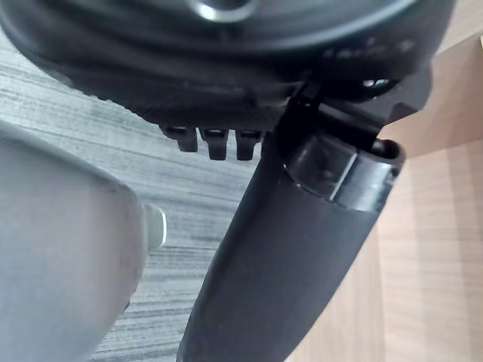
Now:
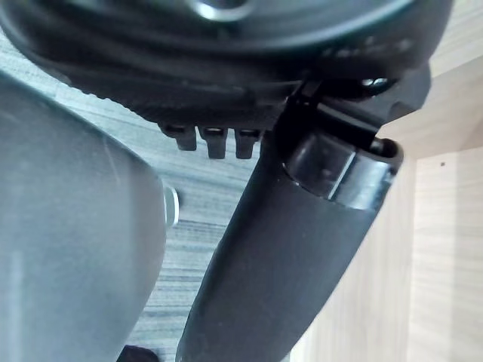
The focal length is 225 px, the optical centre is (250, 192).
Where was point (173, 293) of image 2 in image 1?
[126, 331]
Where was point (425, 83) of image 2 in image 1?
on the gripper
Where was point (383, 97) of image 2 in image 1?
on the gripper
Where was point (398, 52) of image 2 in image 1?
on the gripper
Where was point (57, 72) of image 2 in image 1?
on the gripper
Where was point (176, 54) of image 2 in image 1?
on the gripper
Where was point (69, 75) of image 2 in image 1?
on the gripper
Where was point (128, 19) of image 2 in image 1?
on the gripper
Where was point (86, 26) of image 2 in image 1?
on the gripper
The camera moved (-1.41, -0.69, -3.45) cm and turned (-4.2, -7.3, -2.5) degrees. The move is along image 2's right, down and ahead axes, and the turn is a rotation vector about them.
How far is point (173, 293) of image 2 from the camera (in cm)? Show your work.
Match in image 1: (126, 331)
Lens distortion: small
Without the rotation = (126, 331) rotated by (4.2, 7.3, 2.5) degrees = (160, 298)
Disparity in x = 160 − 173 = -13 px
Pixels from centre = 160 − 250 = -90 px
Depth = (focal length × move right − pixels from centre × move ahead) ÷ disparity = (225 × (-1.41) − (-90) × (-3.45)) ÷ (-13) = (-317.25 − 310.5) ÷ (-13) = -627.75 ÷ (-13) = 48.3 cm
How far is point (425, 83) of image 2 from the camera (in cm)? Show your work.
Match in image 1: it moves with the camera, so can't triangulate
Estimated depth ≈ 6.0 cm
